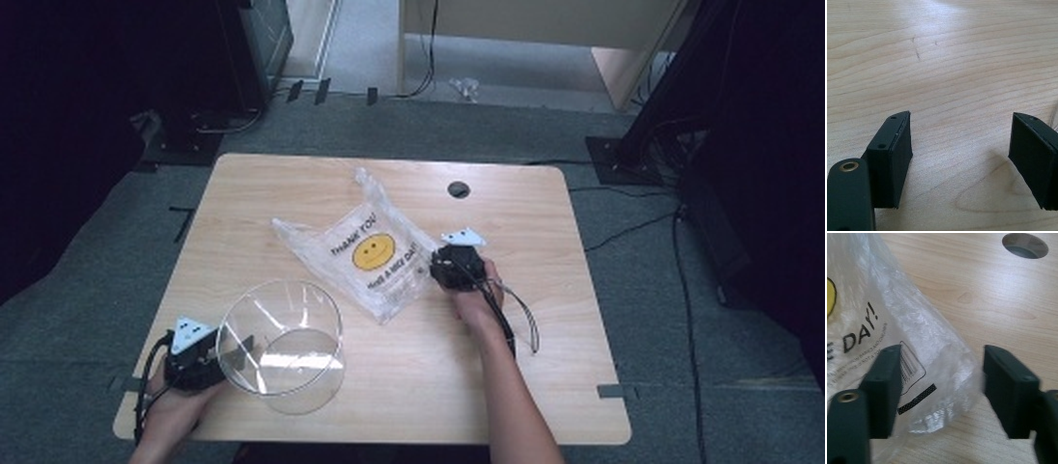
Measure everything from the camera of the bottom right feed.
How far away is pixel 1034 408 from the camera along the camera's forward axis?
0.074 m

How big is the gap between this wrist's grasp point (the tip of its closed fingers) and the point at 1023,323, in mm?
91

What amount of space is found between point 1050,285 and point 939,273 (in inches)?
4.08

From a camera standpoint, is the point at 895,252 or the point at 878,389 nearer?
the point at 878,389

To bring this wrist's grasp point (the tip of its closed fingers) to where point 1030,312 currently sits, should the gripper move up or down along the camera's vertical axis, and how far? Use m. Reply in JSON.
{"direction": "up", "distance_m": 0.036}

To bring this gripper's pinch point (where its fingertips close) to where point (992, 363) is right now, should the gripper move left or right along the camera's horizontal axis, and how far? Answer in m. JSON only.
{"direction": "right", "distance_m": 0.021}

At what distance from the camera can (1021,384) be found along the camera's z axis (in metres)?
0.071

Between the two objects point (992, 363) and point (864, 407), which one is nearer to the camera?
point (864, 407)

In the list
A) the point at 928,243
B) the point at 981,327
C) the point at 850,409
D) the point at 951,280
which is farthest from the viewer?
the point at 928,243

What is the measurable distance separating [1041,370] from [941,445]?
3.36 inches

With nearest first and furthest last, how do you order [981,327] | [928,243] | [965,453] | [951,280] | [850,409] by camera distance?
[850,409]
[965,453]
[981,327]
[951,280]
[928,243]

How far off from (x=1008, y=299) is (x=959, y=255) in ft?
0.230

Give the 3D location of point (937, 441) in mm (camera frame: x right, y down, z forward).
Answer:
(-3, 50, 113)

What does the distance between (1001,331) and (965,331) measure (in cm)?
2.8

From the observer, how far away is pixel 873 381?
6.9 cm

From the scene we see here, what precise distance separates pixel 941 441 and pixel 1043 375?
83 millimetres

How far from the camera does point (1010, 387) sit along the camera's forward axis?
0.075 meters

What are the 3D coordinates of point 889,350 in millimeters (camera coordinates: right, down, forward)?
(-24, 1, 92)

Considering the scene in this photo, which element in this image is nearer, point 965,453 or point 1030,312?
point 965,453

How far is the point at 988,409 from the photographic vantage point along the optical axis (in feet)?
0.427

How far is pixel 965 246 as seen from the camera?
8.69 inches

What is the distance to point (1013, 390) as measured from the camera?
0.073 metres

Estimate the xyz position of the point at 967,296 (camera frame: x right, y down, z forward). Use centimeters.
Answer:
(2.1, -4.4, 18.0)

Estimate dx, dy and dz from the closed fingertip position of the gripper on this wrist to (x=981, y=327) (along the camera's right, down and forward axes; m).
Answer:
(0.030, -0.022, 0.051)

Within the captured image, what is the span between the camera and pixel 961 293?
18.2 cm

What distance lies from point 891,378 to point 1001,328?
0.114 meters

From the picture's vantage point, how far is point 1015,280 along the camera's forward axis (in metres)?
0.199
